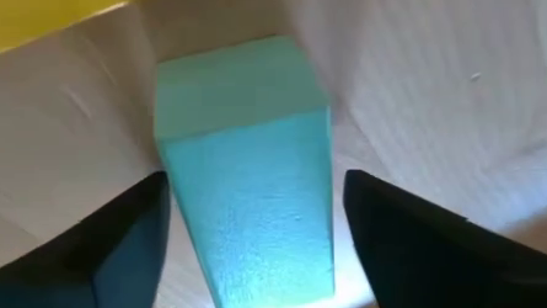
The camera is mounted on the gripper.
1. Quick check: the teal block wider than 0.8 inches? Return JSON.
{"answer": true}
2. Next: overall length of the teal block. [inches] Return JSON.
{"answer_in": 2.7}
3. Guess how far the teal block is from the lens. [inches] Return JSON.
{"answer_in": 3.0}
